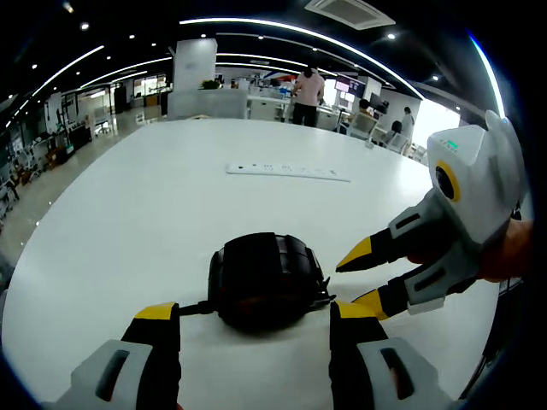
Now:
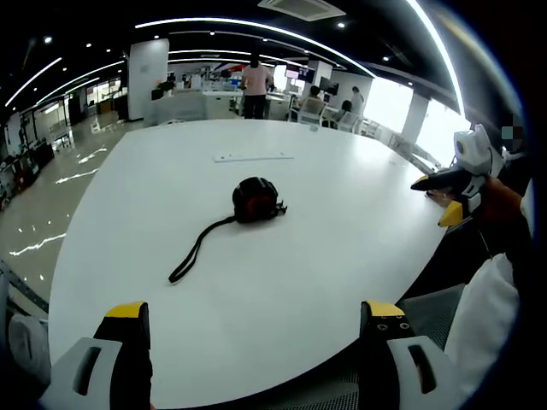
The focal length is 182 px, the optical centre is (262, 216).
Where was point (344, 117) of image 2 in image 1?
[393, 139]
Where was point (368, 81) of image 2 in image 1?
[417, 103]
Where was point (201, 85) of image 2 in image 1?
[248, 90]
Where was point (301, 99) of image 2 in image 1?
[350, 114]
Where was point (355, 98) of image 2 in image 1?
[406, 119]
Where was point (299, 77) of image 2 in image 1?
[349, 90]
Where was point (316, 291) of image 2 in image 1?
out of view
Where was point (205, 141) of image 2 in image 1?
[227, 142]
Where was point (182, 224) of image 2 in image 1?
[126, 289]
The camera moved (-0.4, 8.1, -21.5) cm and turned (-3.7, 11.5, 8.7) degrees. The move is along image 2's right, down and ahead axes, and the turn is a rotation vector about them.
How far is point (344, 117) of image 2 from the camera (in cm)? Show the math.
Same point in image 1: (393, 139)
Lens distortion: too large to triangulate
Depth by eye ≈ 310.7 cm
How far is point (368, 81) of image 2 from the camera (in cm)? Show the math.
Same point in image 1: (417, 103)
Lens distortion: too large to triangulate
Depth by eye ≈ 397.9 cm
